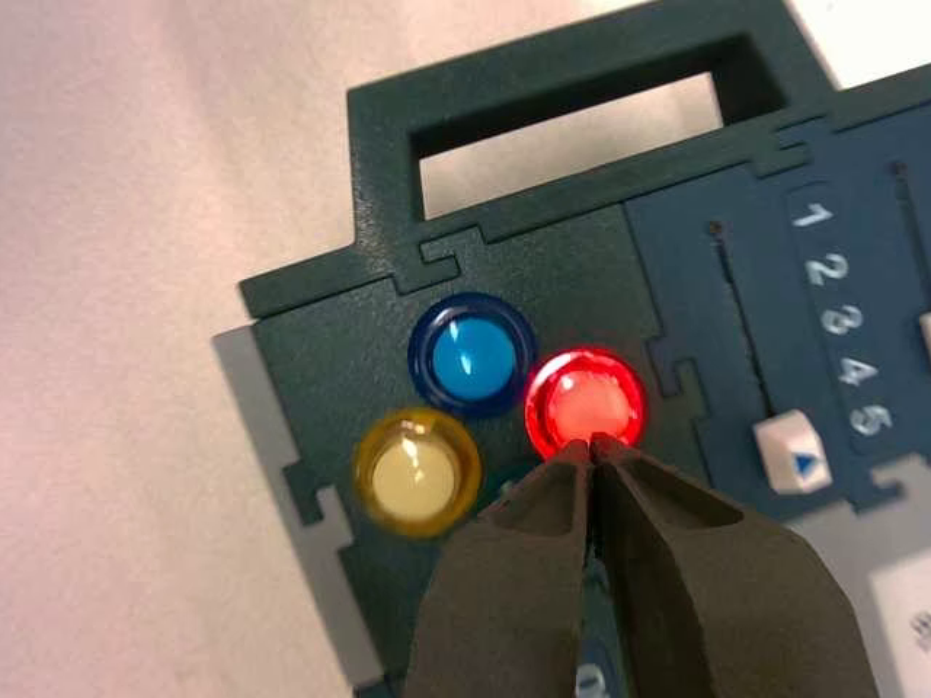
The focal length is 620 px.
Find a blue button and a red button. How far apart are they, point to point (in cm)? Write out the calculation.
Blue button: at (474, 349), depth ≈ 15.4 cm
Red button: at (586, 393), depth ≈ 15.9 cm
Offset across the image ≈ 3.0 cm
Depth offset = 15.9 - 15.4 = 0.5 cm
Distance = √(offset across the image² + depth offset²) = √(3.0² + 0.5²) = 3.0 cm
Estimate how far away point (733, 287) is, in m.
0.170
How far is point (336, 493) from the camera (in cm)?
16.1
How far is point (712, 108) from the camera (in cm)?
25.6
